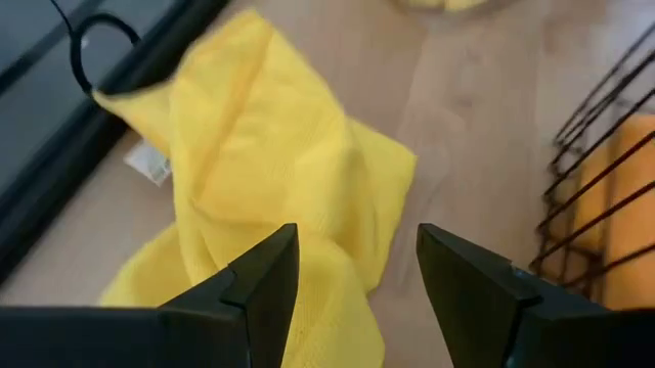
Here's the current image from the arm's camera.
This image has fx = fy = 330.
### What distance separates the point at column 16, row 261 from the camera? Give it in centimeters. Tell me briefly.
About 16.7 cm from the camera.

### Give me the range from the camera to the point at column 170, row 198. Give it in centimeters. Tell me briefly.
Depth: 19.0 cm.

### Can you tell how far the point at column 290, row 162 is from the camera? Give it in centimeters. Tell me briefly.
About 16.8 cm.

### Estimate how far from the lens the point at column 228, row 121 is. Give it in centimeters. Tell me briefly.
17.0 cm.

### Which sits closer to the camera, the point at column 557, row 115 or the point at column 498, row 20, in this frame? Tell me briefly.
Closer: the point at column 557, row 115

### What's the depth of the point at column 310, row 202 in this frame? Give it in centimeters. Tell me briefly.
It's about 15.5 cm away.

